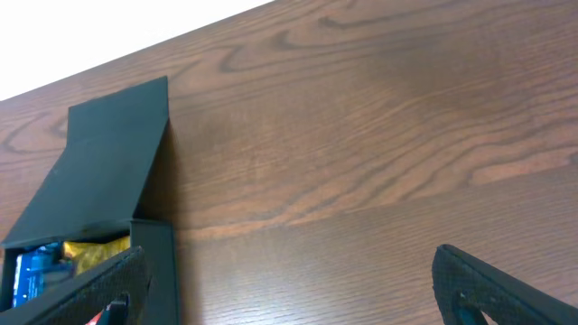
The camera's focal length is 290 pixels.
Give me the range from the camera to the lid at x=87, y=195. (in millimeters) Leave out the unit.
388
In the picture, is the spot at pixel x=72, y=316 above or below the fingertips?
below
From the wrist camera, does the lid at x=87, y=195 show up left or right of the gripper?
left
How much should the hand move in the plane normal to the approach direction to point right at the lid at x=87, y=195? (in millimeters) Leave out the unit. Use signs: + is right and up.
-268, -132
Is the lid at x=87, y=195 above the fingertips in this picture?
yes
